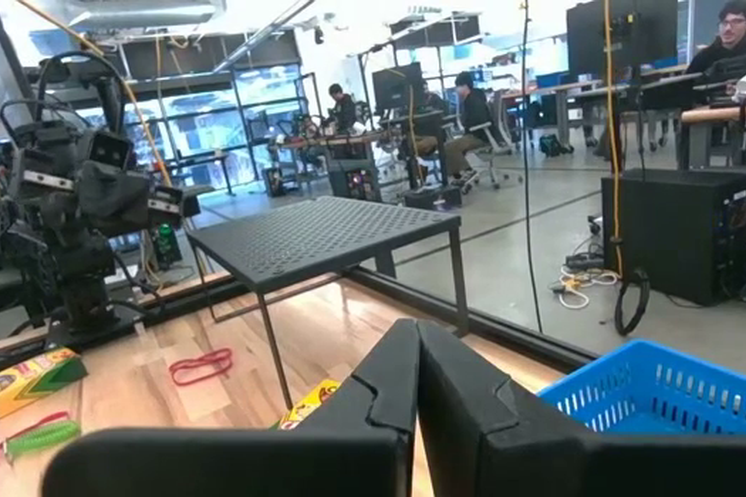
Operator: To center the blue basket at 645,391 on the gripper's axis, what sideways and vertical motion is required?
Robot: right: 7.4 in; down: 6.1 in
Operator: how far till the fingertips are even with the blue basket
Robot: 7.4 in
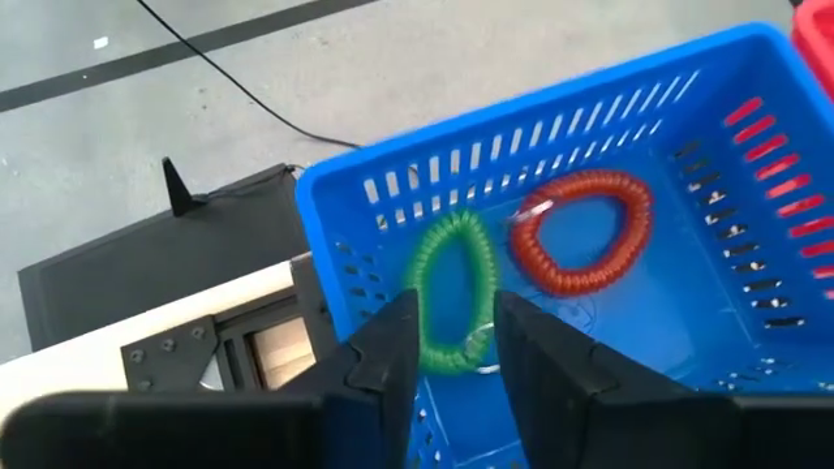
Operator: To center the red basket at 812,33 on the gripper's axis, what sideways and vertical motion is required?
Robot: right: 4.3 in; up: 2.8 in
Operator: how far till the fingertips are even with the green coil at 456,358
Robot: 1.2 in
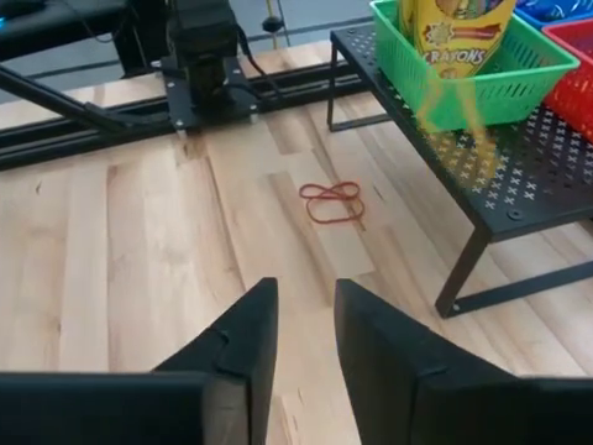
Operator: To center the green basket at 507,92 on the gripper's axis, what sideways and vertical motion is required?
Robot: right: 6.5 in; up: 1.8 in
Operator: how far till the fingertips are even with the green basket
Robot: 8.7 in
